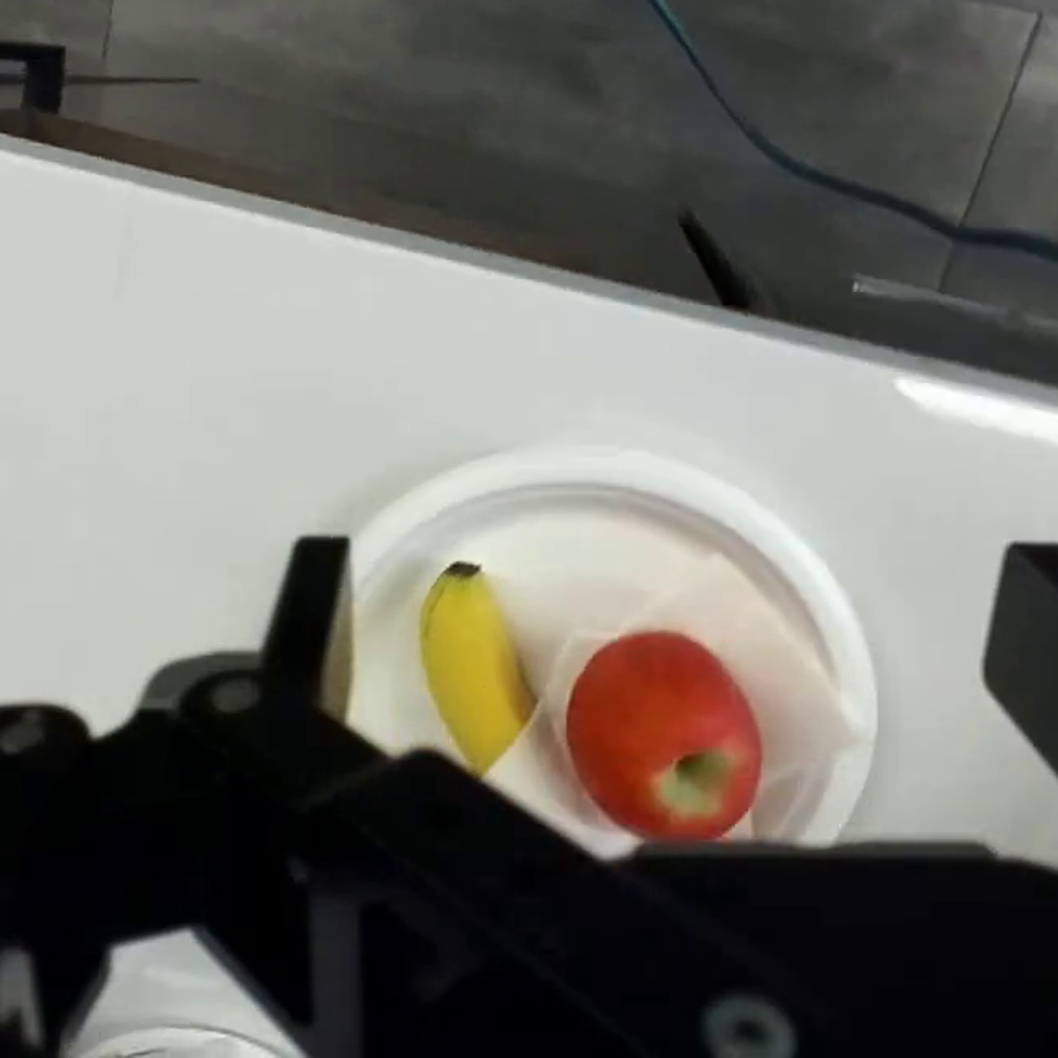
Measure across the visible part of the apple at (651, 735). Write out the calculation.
Actual size ≈ 6.9 cm
Edge pixels: (565, 735), (761, 735)
Size in the image = 761 - 565 = 196 px
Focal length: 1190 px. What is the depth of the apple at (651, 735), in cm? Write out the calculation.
Distance = focal length * actual size / size in the image = 1190 * 6.9 / 196 = 41.9 cm
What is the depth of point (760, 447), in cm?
44.1
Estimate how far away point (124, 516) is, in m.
0.48
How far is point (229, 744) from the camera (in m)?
0.11
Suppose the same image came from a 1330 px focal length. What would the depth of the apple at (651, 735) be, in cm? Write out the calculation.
Distance = focal length * actual size / size in the image = 1330 * 6.9 / 196 = 46.8 cm
